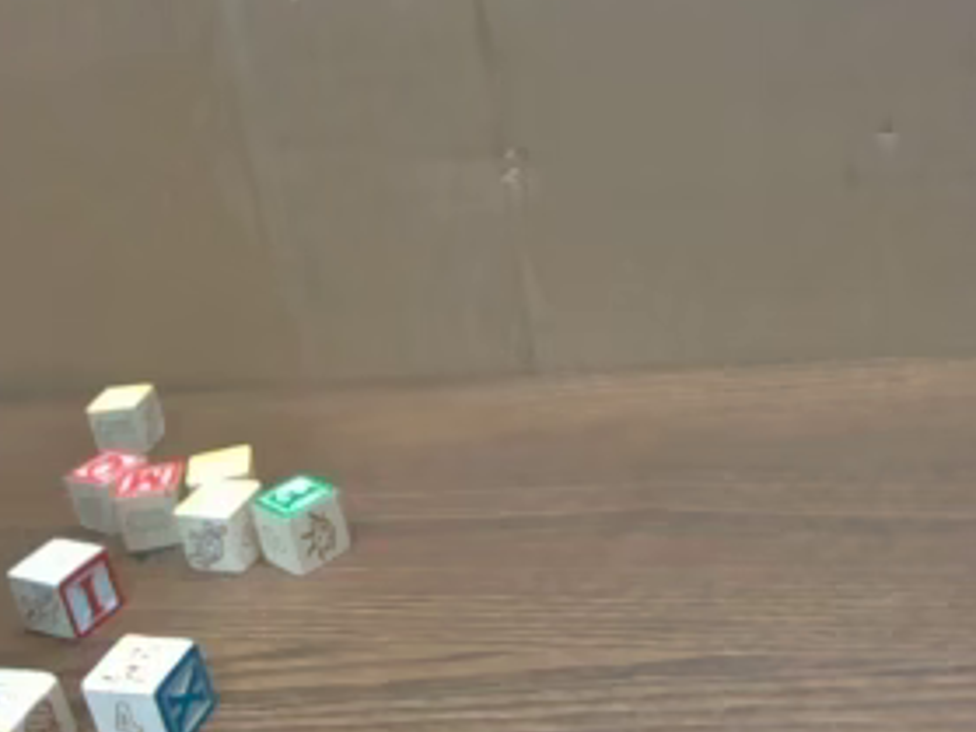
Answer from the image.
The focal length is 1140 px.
**Question:** left or right: which way must the cube near (68,597) shift to be centred horizontally in the frame? Format: JSON
**Answer:** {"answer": "right"}

**Question:** Is the width of the cube near (68,597) shorter than 2 cm? Format: JSON
**Answer:** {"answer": false}

**Question:** Using the wrist camera's axes, express the position of the block near (145,688) relative to the cube near (68,597) as left/right, up/down and forward/back distances. In cm, please. Count right and up and forward as positive. Format: JSON
**Answer:** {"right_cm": 5.6, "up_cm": -1.9, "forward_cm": -7.9}

